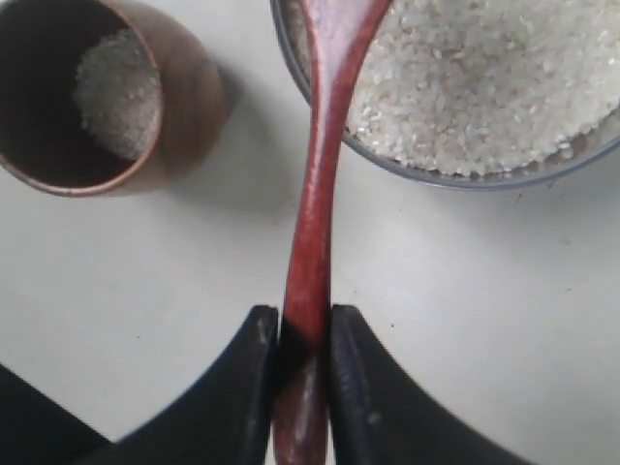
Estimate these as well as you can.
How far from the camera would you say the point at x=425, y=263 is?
The camera is 9.1 inches from the point at x=425, y=263.
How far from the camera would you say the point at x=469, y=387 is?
The camera is 9.5 inches from the point at x=469, y=387.
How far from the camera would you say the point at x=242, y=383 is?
The camera is 3.2 inches from the point at x=242, y=383.
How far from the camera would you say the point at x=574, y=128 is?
The camera is 6.4 inches from the point at x=574, y=128.
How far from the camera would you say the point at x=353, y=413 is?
The camera is 3.1 inches from the point at x=353, y=413.
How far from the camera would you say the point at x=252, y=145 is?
The camera is 9.0 inches from the point at x=252, y=145.
